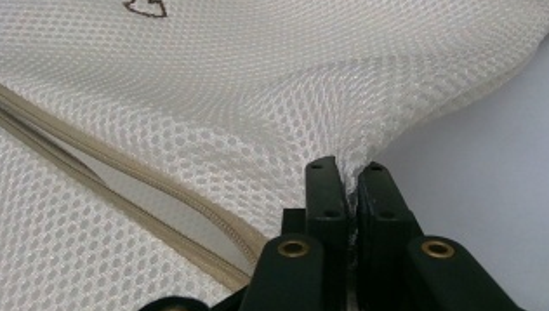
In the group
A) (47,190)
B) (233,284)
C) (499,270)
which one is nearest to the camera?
(233,284)

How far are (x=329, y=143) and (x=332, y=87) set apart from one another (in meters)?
0.034

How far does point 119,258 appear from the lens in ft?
0.431

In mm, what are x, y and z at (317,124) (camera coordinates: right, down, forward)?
(15, -11, 134)

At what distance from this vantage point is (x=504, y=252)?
138mm

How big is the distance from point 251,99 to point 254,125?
0.087 feet

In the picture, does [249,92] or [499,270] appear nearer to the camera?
[499,270]

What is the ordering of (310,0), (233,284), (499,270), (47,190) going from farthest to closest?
(310,0)
(47,190)
(499,270)
(233,284)

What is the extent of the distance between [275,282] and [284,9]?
192mm

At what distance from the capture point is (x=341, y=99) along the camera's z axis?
0.448 feet

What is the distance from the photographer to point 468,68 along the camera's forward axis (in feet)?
0.455

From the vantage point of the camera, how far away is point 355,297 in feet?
0.264

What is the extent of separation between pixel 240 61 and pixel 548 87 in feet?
0.507

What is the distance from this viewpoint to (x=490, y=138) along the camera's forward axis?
0.545 feet

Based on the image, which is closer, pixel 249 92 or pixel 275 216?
pixel 275 216

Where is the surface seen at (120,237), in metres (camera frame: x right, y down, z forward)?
(-0.054, 0.029, 0.137)

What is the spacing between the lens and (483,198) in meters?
0.151

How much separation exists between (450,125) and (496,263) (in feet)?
0.222

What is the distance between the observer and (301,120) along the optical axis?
0.463 ft

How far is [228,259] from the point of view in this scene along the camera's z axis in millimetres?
124

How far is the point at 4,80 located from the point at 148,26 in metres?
0.075

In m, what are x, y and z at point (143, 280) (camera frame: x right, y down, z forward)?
(-0.042, 0.040, 0.123)

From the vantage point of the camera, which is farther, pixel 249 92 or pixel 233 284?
pixel 249 92
